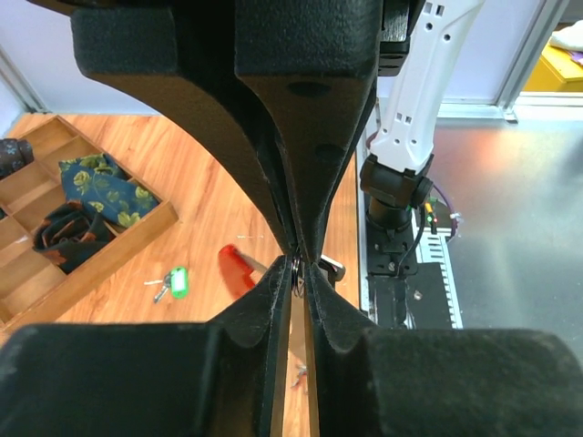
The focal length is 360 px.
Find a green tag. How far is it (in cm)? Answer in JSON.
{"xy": [178, 275], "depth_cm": 51.0}
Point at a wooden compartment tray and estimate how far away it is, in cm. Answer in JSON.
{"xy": [37, 291], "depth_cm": 50.3}
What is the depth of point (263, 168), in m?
0.101
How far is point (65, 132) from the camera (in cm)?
67.3
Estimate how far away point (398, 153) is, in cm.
40.7
